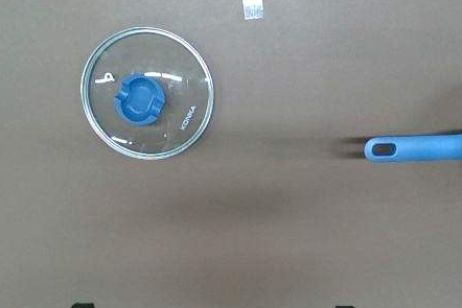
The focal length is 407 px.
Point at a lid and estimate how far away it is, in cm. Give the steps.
Pixel: (146, 106)
Edge pixels: (82, 93), (213, 93)
Apparent size = 213 − 82 = 131 px
Physical size ≈ 17.1 cm
Depth = focal length × physical size / apparent size = 407 × 17.1 / 131 = 53.1 cm
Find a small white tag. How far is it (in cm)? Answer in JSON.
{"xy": [254, 6], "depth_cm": 50.9}
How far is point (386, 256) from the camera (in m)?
0.60
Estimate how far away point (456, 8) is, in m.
0.52
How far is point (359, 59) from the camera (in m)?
0.53
